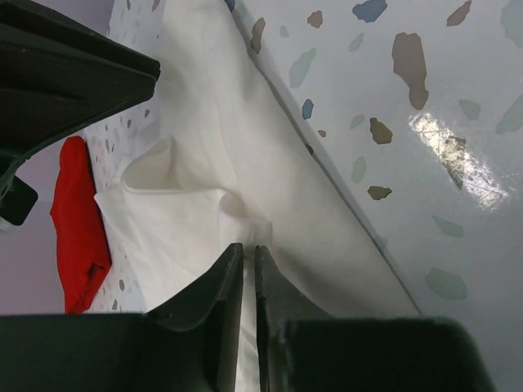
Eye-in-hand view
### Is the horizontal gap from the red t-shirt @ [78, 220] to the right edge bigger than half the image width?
yes

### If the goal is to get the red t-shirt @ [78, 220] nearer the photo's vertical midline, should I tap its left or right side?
left

